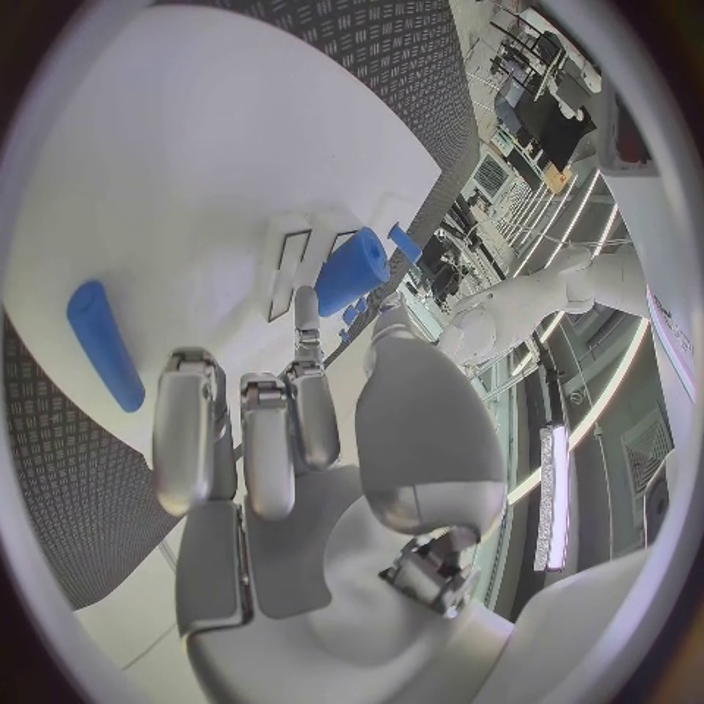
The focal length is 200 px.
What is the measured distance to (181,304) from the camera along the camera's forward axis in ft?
0.24

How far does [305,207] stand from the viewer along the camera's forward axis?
0.326 ft

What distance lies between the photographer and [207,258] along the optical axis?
7.1 centimetres

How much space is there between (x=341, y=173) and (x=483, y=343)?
334mm

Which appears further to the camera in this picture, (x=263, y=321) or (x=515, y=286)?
(x=515, y=286)

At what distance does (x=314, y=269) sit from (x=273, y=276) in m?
0.03

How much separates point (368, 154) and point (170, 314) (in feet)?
0.45

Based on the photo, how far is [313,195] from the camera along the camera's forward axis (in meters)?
0.10

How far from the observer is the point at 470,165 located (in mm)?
341

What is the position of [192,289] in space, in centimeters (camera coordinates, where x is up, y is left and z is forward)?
(2.3, 7.1, 7.4)

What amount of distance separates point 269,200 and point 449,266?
1.86m

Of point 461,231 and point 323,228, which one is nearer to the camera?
point 323,228

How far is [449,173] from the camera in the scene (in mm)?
278

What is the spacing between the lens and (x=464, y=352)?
31.9 cm

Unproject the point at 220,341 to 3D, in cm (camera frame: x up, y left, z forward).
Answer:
(0.5, 8.1, 11.3)

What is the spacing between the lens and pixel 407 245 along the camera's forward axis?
0.21 m

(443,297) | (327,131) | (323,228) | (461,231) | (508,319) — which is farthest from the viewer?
(443,297)
